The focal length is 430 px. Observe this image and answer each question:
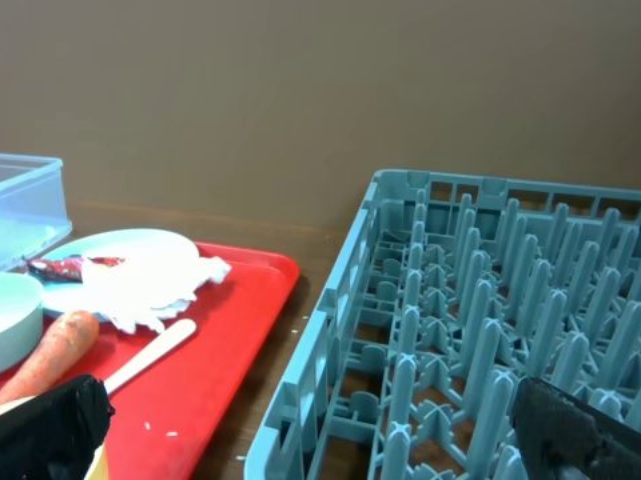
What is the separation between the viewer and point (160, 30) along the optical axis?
0.573m

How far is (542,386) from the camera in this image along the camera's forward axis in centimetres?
8.7

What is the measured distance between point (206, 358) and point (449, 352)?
0.690 feet

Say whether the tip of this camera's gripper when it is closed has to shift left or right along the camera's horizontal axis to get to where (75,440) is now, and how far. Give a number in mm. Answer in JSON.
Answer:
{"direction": "left", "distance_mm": 45}

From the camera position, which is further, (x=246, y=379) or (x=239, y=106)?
(x=239, y=106)

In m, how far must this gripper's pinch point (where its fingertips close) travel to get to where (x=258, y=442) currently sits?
0.115

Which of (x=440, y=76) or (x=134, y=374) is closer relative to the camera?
(x=134, y=374)

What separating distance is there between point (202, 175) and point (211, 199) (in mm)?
39

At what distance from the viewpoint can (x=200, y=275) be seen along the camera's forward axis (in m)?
0.452

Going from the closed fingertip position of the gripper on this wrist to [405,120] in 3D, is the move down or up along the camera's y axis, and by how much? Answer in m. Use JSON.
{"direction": "up", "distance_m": 0.187}

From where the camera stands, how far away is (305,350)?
244 millimetres

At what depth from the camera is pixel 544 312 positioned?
33.5cm

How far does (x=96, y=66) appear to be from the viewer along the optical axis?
2.015ft

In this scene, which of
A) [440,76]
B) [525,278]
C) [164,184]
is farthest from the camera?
[164,184]

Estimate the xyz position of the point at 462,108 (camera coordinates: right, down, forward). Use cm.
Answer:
(17.4, -16.1, 53.5)

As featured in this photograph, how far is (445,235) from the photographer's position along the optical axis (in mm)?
582

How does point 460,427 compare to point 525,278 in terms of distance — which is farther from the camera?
point 525,278

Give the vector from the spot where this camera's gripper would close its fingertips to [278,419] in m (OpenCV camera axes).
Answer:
(-0.018, 0.054, 0.118)

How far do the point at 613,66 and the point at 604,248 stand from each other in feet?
0.668

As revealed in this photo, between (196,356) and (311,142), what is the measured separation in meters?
0.334

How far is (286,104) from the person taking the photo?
578 millimetres

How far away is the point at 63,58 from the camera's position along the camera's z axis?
0.621m

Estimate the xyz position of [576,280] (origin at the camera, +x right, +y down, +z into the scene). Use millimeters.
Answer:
(253, 40, 434)

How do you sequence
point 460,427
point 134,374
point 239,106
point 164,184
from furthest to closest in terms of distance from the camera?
point 164,184 > point 239,106 > point 134,374 > point 460,427

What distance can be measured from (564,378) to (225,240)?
0.427 metres

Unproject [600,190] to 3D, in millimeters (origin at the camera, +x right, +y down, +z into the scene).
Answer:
(338, -61, 530)

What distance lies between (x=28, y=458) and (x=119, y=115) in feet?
2.171
